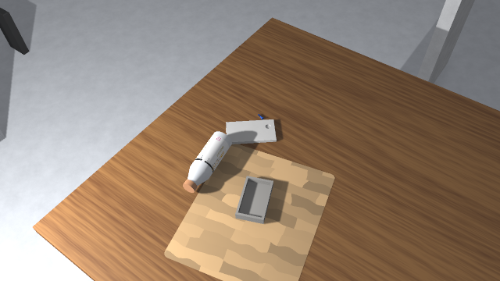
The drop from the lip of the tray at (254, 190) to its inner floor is 0.013 meters.
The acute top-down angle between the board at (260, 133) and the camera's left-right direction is 4 degrees.
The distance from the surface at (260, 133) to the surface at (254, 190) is 0.165 meters.
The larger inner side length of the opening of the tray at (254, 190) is 0.092 meters.
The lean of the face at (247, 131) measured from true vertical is 90 degrees.
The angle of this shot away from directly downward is 39 degrees.
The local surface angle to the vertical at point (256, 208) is 90 degrees.
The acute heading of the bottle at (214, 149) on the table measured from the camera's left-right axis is 63 degrees.
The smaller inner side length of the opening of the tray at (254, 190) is 0.052 meters.
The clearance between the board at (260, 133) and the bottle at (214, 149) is 0.006 meters.
